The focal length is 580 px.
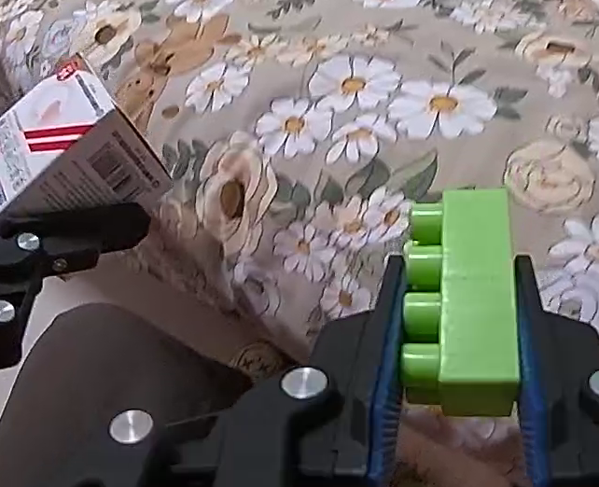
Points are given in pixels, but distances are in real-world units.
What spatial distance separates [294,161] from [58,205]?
0.908 feet

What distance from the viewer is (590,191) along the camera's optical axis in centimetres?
34.3

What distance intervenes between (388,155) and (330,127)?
0.057 metres

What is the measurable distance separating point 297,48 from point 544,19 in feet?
0.837

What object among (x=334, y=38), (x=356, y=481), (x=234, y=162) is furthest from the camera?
(x=334, y=38)

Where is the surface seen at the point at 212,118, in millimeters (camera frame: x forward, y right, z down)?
(479, -77, -102)

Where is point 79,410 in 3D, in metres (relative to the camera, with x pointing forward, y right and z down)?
(0.458, -0.196, 0.147)

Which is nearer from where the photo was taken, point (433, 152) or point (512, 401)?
point (512, 401)

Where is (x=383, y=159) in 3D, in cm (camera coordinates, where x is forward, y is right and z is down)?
(40.8, 6.1, -6.1)

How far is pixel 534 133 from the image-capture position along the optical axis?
1.260ft

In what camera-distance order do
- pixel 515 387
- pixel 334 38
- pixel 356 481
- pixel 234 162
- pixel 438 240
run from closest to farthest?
pixel 356 481, pixel 515 387, pixel 438 240, pixel 234 162, pixel 334 38

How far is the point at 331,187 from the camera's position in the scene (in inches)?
16.23

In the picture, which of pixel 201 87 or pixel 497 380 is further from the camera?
pixel 201 87

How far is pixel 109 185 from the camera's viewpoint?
183mm

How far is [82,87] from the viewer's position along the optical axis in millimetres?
177

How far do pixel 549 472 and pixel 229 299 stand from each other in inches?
17.70

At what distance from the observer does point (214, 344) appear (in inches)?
37.46

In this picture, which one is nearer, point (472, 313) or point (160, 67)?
point (472, 313)

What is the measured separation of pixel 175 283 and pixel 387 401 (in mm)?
647

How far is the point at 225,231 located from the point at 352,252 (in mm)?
121

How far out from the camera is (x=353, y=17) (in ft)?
1.752

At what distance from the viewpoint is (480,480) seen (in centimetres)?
56.5

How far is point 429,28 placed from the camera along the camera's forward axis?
0.509 meters
